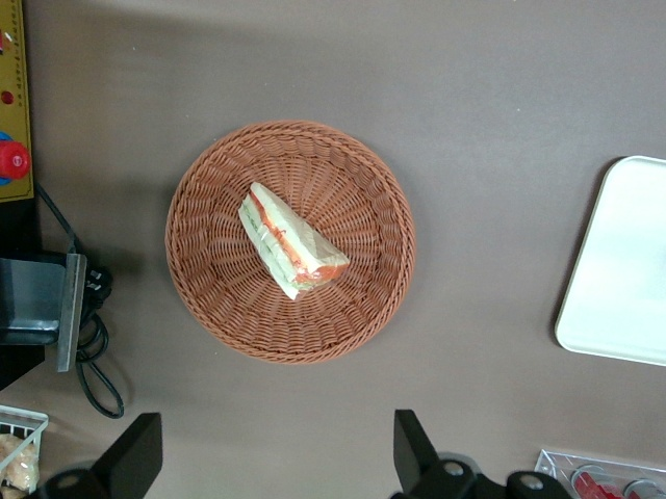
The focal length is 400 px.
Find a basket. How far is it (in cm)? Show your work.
Location: (208, 301)
Opposite edges: (165, 242), (414, 242)
Apparent size = 414 − 165 = 249 px
Physical size ≈ 29.1 cm
Distance from the camera = focal length × physical size / apparent size = 400 × 29.1 / 249 = 46.7 cm
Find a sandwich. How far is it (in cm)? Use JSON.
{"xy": [289, 244], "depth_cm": 42.1}
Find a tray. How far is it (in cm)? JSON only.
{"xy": [625, 270], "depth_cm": 53.2}
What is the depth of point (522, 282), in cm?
53.9
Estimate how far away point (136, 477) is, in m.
0.120
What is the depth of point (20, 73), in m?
0.458
